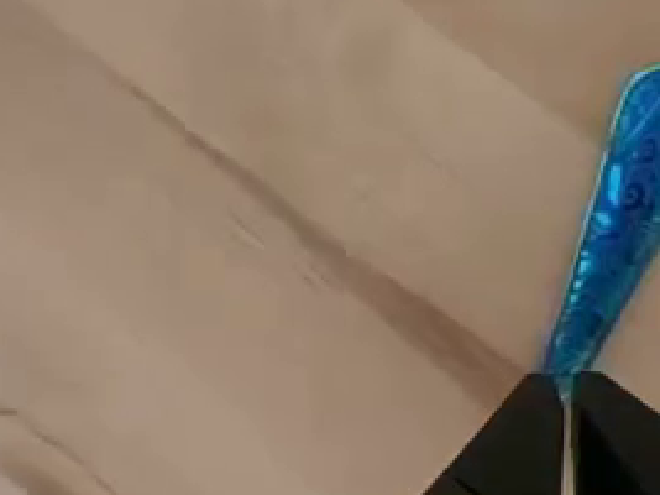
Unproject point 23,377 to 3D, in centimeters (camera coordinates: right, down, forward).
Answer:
(-6.7, 2.9, 19.7)

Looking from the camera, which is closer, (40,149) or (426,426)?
(426,426)

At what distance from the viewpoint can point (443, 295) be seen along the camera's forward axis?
159 mm

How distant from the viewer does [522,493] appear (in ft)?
0.223

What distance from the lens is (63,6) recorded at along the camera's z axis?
0.184m

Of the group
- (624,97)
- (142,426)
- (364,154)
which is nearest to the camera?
(624,97)

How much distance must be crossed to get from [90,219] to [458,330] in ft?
0.276

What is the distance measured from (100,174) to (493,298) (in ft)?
0.291

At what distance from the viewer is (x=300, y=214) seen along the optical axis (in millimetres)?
169

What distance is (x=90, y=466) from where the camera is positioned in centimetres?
19.4

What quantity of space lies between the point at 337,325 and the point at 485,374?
0.032 meters

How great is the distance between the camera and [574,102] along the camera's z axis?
0.479 ft

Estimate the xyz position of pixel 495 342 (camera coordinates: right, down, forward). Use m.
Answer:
(0.033, 0.019, 0.156)

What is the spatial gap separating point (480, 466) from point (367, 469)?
99 mm

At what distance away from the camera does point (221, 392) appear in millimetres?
180

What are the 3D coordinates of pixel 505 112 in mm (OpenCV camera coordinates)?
(34, -26, 151)

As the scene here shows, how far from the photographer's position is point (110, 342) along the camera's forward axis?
188 millimetres

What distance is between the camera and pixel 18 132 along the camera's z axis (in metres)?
0.191

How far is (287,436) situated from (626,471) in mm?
113

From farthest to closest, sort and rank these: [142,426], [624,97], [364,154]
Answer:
1. [142,426]
2. [364,154]
3. [624,97]

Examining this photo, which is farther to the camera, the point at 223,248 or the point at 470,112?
the point at 223,248

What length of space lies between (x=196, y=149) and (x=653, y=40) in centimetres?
9.5

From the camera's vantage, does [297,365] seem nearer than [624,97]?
No
